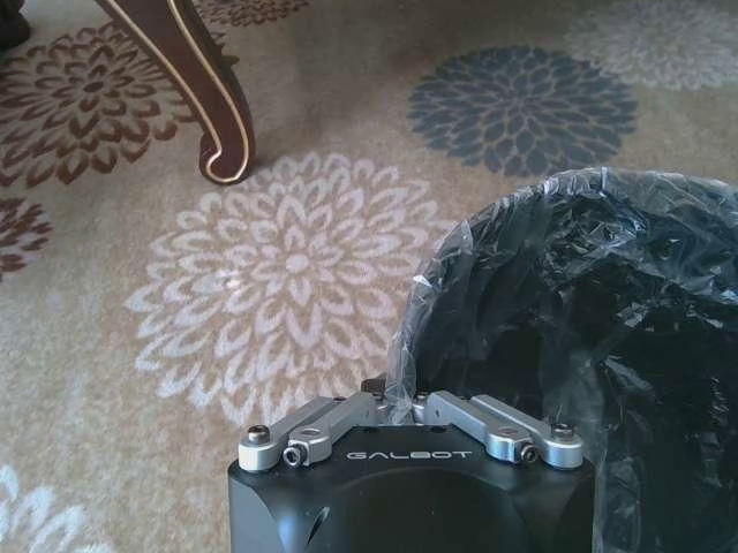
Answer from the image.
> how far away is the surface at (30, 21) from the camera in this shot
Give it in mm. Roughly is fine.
1120 mm
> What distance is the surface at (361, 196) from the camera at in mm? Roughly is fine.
672 mm
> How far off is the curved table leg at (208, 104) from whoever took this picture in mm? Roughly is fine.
604 mm
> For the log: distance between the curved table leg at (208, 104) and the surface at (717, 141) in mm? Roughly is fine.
740 mm
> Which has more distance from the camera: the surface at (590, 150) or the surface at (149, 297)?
the surface at (590, 150)
